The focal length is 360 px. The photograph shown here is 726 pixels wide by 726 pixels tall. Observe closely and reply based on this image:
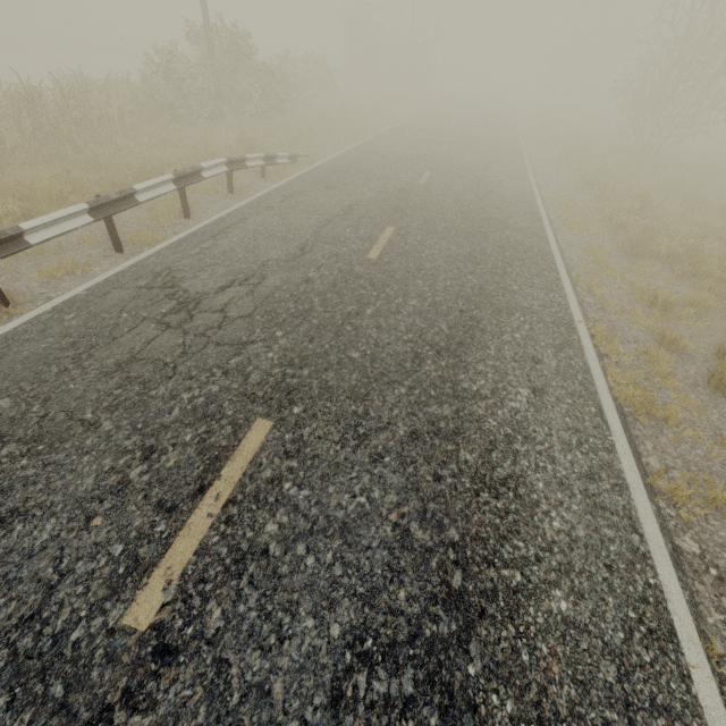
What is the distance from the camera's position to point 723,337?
20.5 feet

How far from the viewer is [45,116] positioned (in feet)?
34.4

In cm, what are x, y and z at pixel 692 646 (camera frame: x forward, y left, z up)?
(256, -232, -200)

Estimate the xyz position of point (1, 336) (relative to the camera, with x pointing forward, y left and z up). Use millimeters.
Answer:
(4301, 4281, 316)

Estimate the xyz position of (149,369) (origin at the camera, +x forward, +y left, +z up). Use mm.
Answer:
(3973, 2340, -68)

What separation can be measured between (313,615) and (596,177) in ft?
56.7

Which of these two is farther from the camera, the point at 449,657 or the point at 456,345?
the point at 456,345

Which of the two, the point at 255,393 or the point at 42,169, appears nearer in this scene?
the point at 255,393

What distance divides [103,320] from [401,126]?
21.2 m

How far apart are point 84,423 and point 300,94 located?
26111 mm

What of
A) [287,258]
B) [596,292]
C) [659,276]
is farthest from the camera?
[659,276]

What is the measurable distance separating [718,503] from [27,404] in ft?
22.5

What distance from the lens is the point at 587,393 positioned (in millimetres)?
4508

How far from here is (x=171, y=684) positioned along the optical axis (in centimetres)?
206

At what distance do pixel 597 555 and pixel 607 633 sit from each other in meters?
0.56

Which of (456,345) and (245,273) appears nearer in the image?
(456,345)

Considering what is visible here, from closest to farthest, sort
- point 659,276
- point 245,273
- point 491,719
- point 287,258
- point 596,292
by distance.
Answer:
point 491,719, point 245,273, point 287,258, point 596,292, point 659,276

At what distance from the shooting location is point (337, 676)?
216cm

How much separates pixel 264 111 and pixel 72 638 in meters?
19.9

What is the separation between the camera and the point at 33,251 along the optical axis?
6.14 m
